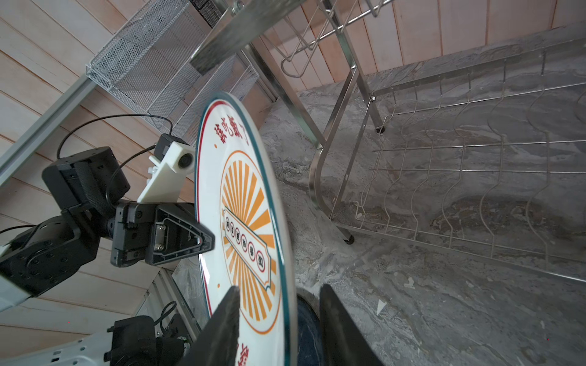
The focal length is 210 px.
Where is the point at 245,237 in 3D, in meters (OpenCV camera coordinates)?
(-0.026, 0.044, 0.163)

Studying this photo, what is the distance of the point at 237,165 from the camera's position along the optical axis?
0.543 ft

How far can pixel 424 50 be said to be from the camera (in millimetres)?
461

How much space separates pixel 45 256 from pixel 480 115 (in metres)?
0.625

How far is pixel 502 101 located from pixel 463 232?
21.4 centimetres

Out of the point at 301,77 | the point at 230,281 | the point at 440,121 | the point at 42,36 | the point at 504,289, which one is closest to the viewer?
the point at 230,281

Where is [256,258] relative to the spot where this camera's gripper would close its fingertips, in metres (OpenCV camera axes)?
(-0.015, 0.003, 0.053)

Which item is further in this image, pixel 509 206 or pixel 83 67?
pixel 83 67

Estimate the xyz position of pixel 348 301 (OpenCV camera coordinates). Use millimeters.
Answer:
(103, 169, 303)

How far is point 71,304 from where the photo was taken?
21.46 inches

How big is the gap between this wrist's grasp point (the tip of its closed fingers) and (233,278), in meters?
0.111

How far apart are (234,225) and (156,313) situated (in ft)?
1.868

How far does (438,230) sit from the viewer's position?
0.282 metres

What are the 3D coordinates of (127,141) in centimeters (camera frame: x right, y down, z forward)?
(-42.4, -10.0, 57.8)

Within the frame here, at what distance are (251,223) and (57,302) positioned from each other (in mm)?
716

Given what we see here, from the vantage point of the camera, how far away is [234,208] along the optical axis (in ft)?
0.597

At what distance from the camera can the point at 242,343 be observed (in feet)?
0.215

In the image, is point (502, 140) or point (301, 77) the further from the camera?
point (301, 77)

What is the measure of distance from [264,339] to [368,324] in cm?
21.8

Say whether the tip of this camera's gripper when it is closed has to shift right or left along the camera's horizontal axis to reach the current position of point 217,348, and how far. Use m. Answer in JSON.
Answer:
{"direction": "left", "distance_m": 0.017}

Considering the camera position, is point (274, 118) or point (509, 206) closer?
point (509, 206)

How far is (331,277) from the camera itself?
33.5 cm

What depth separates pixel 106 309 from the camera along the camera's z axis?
0.595m

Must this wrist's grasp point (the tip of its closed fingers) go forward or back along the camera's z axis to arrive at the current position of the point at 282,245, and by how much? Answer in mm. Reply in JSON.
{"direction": "back", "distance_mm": 21}

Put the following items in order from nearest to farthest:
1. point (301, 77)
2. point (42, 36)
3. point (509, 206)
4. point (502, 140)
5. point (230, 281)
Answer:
point (230, 281) < point (509, 206) < point (502, 140) < point (42, 36) < point (301, 77)

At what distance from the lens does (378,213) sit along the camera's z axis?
342 millimetres
